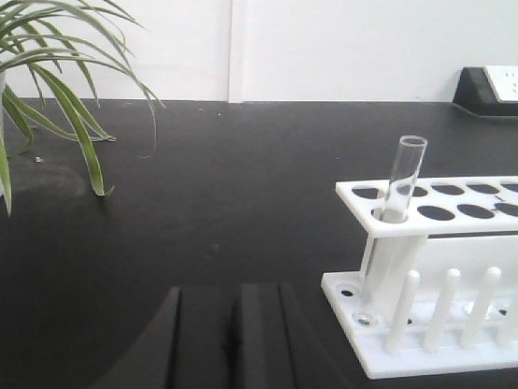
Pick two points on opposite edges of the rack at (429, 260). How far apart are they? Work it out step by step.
True size ≈ 14.0 cm
Edge pixels: (428, 178), (432, 373)
Apparent size = sqrt((432 - 428)^2 + (373 - 178)^2) = 195 px
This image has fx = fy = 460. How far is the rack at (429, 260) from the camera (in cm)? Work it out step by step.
Distance from the camera = focal length * true size / apparent size = 460 * 14.0 / 195 = 33.0 cm
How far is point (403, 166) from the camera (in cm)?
27.8
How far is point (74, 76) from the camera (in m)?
0.80
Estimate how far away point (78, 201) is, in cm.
49.3
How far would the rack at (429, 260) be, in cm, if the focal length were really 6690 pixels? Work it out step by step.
Distance from the camera = focal length * true size / apparent size = 6690 * 14.0 / 195 = 480.3 cm
